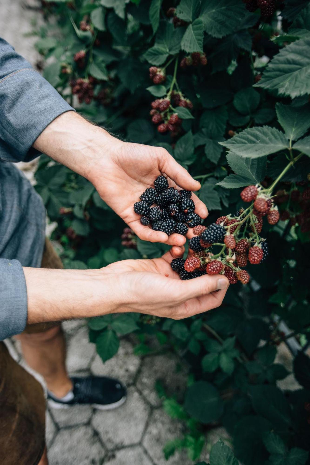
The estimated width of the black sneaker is 0.4 feet.
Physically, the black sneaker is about 0.9 feet in length.
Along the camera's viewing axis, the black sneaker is 4.1 feet out.
